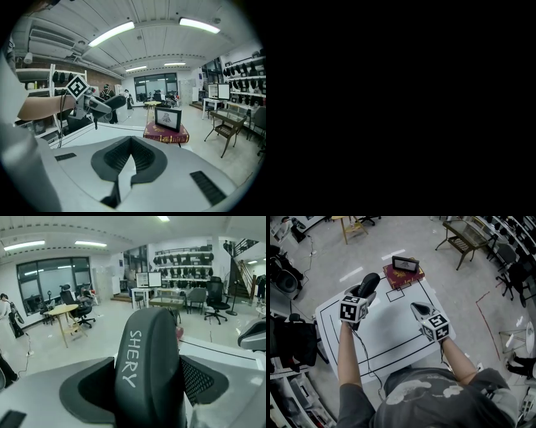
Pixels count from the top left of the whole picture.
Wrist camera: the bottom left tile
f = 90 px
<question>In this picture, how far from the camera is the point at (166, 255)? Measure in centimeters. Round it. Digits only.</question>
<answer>239</answer>
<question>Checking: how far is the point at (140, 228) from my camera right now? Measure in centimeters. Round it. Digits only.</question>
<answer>220</answer>
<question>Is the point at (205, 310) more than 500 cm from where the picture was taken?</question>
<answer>no</answer>
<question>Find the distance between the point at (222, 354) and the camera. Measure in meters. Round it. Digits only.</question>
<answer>0.26</answer>
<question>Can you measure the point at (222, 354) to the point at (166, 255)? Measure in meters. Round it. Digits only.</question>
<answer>3.23</answer>
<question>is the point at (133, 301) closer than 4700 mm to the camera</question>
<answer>yes</answer>
